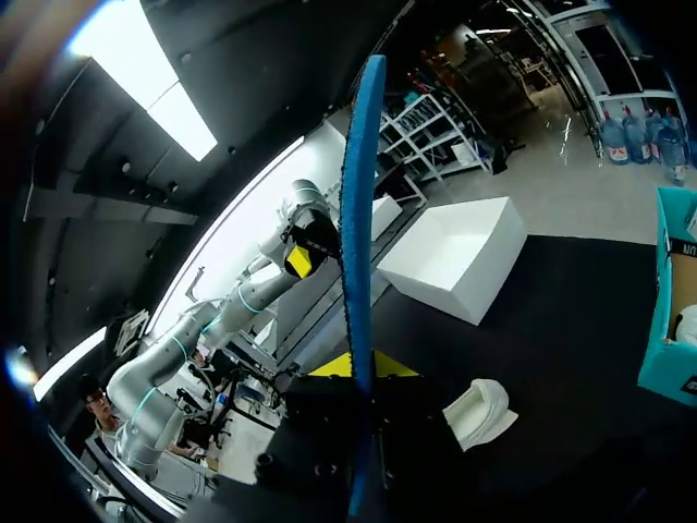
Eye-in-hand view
Please tell me the depth of pixel (361, 332) as seen from the camera. (Unit: m)

0.08 m.

Compared with pixel (540, 321), is pixel (400, 147) closer to the camera? Write 1 for yes and 0 for no.

0

Find the depth of pixel (269, 199). (Unit: m)

4.20 m.

